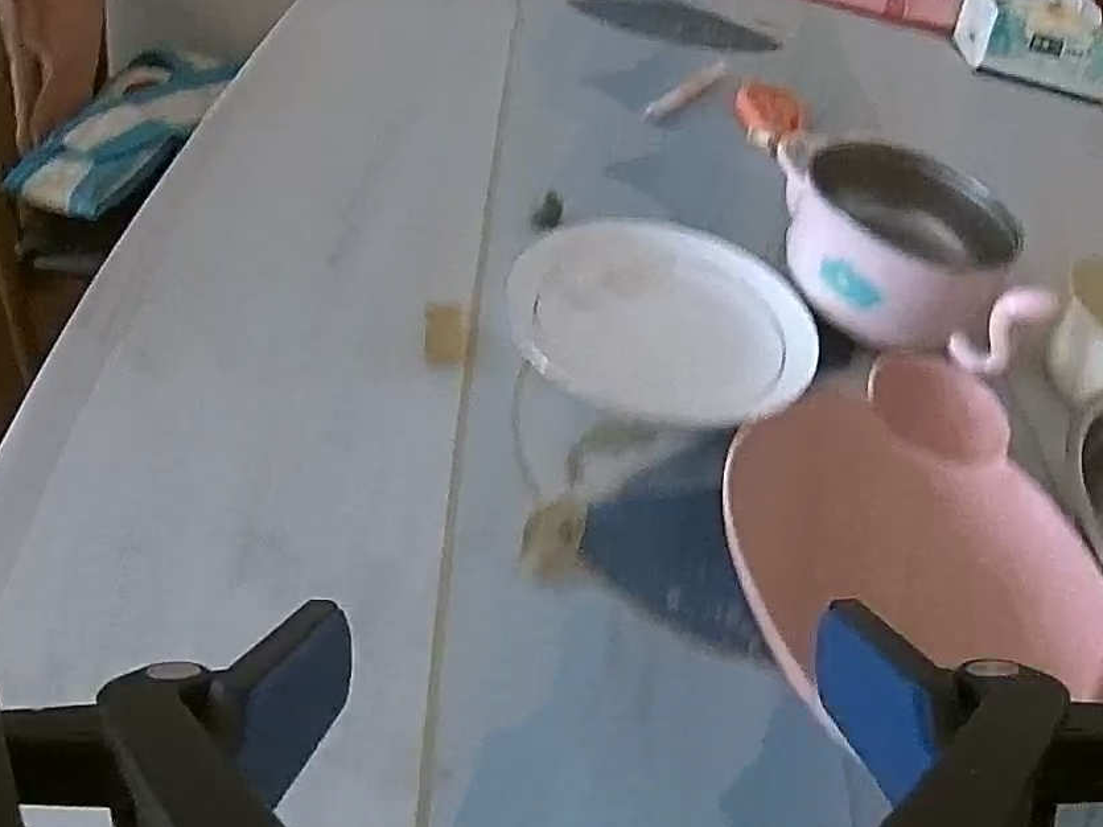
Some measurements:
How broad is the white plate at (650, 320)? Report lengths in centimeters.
about 15.8 cm

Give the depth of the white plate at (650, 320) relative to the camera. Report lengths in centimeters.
about 50.4 cm

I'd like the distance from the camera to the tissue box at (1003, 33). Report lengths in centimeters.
about 88.0 cm

